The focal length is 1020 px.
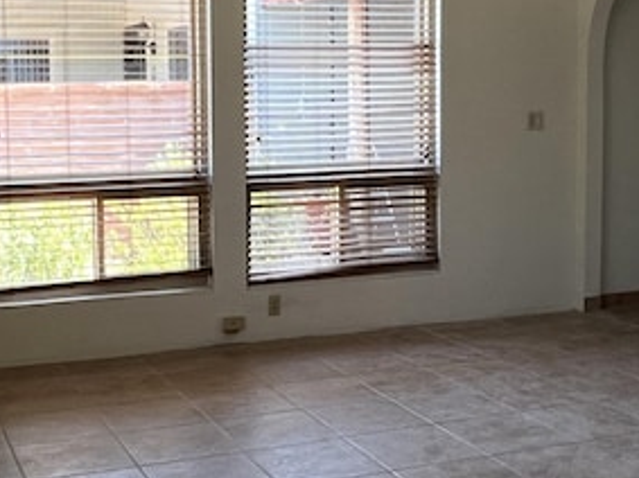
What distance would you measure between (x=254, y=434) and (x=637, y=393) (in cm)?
177

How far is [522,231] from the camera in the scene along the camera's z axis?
242 inches

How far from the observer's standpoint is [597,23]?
6.04 meters

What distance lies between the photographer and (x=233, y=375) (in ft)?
16.1

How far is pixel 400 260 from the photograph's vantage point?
5880 millimetres

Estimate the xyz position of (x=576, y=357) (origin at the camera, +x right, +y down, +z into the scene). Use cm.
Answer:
(130, 59, 531)

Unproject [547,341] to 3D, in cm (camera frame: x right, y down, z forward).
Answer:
(122, 54, 563)

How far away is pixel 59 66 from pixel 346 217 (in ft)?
5.85

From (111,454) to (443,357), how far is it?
2.00 meters

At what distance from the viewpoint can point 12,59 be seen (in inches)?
190

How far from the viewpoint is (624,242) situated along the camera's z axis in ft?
21.2

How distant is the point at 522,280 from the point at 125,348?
2433 millimetres

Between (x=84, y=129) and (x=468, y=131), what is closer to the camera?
(x=84, y=129)

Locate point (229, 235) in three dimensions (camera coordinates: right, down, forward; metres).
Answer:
(-0.48, -0.02, 5.36)

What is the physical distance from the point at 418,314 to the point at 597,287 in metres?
1.21

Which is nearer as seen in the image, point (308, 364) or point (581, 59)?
point (308, 364)

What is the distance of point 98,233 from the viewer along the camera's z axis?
5.11 meters

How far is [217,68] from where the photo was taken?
5.20 metres

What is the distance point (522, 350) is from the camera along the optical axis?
17.8 ft

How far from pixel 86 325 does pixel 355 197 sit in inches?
64.3
